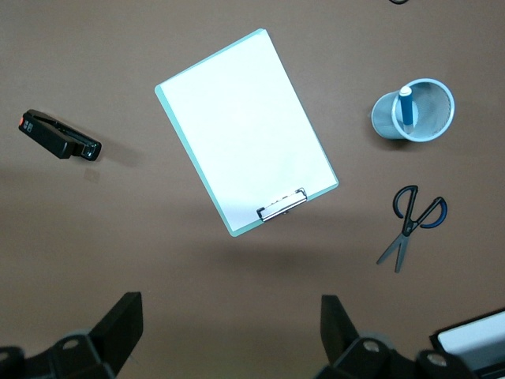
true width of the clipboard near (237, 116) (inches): 8.7
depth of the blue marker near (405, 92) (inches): 16.5
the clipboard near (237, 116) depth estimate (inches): 21.5
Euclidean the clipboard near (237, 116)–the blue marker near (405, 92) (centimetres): 27.1
